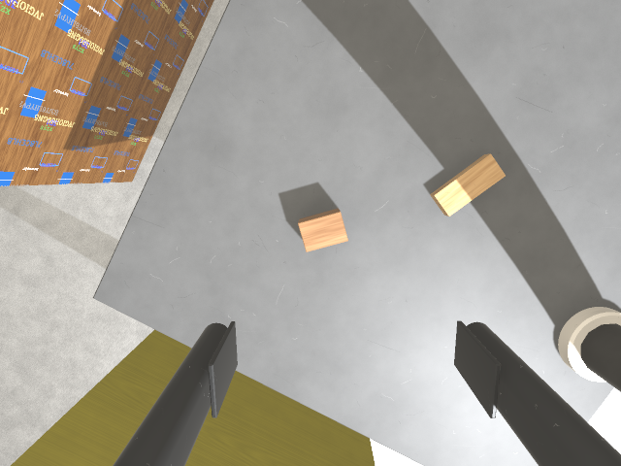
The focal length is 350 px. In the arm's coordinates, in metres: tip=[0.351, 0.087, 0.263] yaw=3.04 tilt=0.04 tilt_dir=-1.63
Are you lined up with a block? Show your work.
Block: at (322, 230)
Where the gripper would land: (328, 242)
Offset right in the image ≈ -0.006 m
Offset up in the image ≈ 0.013 m
Image right, in the arm's axes = (cos(yaw), sin(yaw)) = (cos(3.04), sin(3.04)) = (-0.995, 0.101)
Image up, in the arm's axes = (-sin(yaw), cos(yaw)) = (-0.101, -0.995)
Move = offset right · image right + offset up · image up = -0.006 · (-0.995, 0.101) + 0.013 · (-0.101, -0.995) = (0.005, -0.014) m
Goal = tip + move = (0.351, 0.087) + (0.005, -0.014) = (0.356, 0.073) m
Distance to move = √(0.005² + (-0.014)²) = 0.015 m
Lined up (within 0.02 m)? 0.015 < 0.02, so yes
